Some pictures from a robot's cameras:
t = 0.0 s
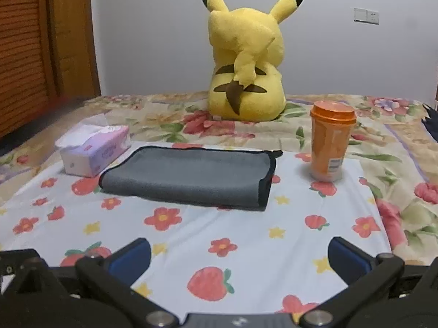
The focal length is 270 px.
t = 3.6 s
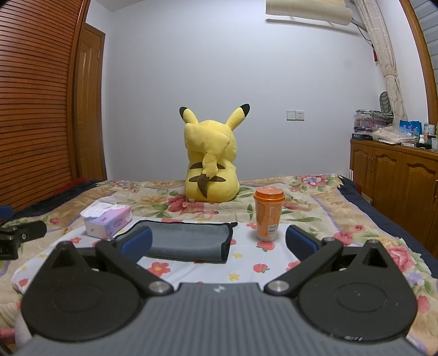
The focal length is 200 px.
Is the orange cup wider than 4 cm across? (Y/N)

Y.

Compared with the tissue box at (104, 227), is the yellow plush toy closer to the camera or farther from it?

Farther.

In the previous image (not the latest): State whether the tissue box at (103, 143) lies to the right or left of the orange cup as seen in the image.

Left.

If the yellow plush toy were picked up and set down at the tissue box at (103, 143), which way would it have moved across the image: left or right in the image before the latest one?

Left.

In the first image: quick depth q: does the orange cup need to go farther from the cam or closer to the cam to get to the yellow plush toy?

Farther.

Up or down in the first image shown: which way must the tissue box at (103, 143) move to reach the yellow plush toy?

Up.

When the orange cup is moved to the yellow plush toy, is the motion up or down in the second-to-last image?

Up.

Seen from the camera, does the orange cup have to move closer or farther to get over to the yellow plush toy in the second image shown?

Farther.

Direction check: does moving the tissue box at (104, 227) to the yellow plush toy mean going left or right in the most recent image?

Right.

